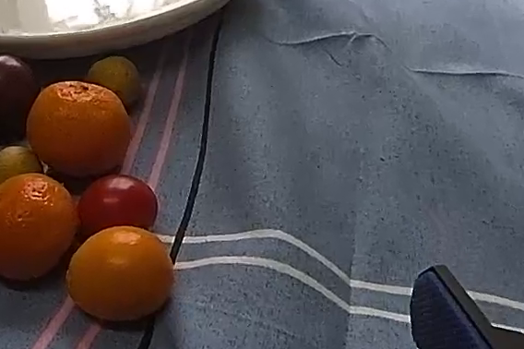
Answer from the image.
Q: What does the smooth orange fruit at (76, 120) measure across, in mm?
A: Approx. 45 mm
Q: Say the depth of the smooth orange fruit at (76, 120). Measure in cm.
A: Approx. 23.7 cm
